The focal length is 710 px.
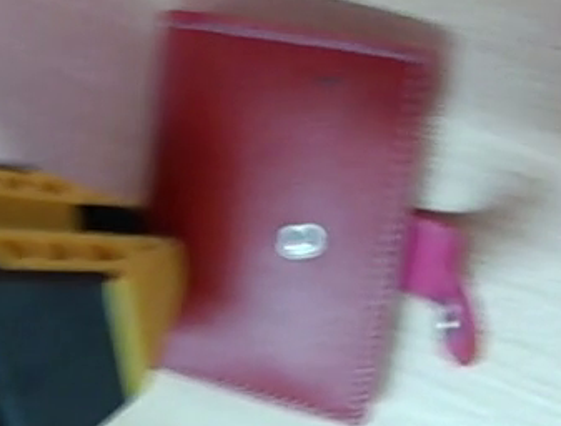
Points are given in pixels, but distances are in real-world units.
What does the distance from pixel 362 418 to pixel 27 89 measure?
158 mm

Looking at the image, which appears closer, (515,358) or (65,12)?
(515,358)

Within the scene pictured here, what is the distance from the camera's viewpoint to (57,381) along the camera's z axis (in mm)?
151

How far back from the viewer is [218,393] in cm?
22.4

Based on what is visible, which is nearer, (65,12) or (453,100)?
(453,100)

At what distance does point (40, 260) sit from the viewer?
150 millimetres

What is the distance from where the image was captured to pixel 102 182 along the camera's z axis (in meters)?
0.23

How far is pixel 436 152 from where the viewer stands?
172 millimetres

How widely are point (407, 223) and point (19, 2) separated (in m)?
0.16

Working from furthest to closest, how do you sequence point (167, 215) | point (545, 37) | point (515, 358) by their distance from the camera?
point (167, 215), point (515, 358), point (545, 37)

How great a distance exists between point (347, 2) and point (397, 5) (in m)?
0.01

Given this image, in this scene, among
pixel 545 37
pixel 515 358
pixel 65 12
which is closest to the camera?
pixel 545 37

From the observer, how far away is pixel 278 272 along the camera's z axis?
18.8 cm

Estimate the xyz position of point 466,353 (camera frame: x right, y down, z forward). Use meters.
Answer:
(0.048, 0.037, 0.176)

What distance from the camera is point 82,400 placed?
157mm

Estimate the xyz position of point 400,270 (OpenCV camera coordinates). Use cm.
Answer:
(3.0, 1.5, 17.7)

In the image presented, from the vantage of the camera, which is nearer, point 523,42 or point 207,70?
point 523,42

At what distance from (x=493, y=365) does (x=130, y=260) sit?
9.7cm

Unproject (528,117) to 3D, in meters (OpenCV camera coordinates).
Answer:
(0.059, -0.022, 0.159)

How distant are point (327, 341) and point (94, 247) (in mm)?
66

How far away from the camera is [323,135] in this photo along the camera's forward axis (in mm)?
175

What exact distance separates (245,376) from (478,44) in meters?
0.11

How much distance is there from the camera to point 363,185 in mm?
173
